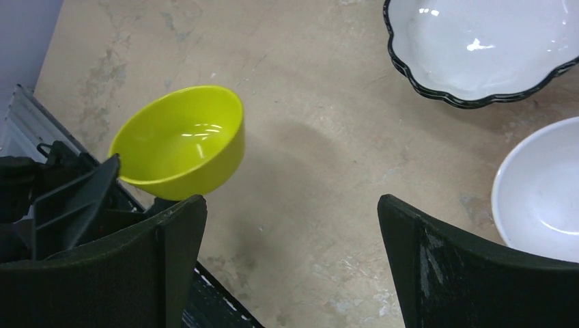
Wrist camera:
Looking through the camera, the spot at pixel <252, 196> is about 36.5 cm away.
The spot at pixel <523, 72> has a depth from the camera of 22.1 cm.
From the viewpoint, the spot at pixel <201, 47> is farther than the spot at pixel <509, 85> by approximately 18.7 cm.
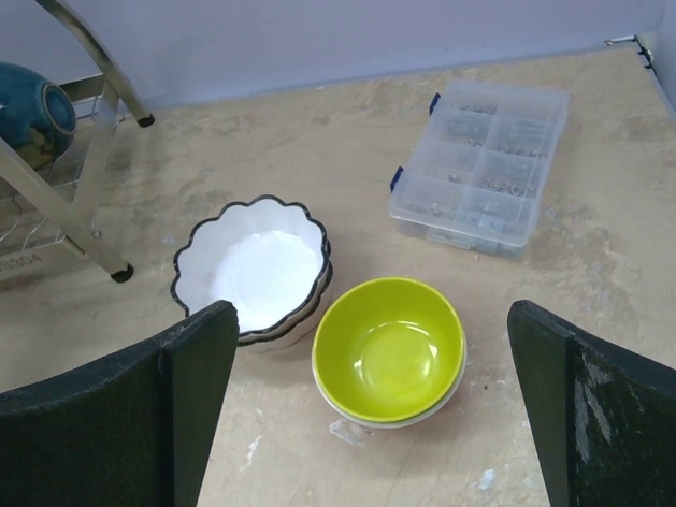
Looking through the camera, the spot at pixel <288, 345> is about 42.3 cm away.
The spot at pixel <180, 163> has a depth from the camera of 61.4 cm.
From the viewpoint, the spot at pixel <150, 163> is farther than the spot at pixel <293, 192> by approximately 8.5 cm.
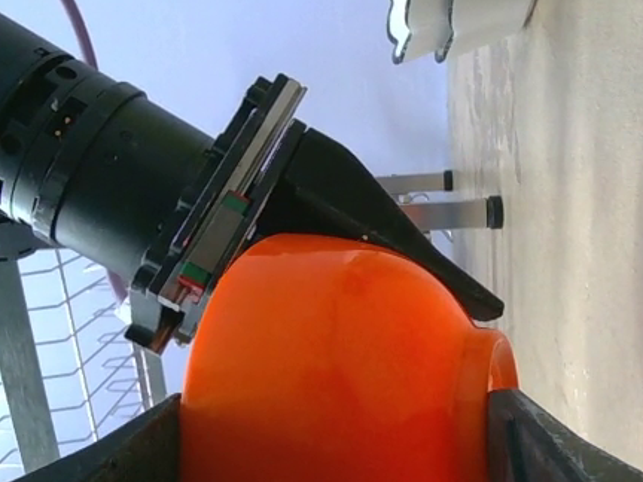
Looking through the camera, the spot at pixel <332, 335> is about 12.6 cm away.
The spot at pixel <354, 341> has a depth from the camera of 12.5 cm.
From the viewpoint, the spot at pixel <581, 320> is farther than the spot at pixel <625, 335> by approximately 5.2 cm.
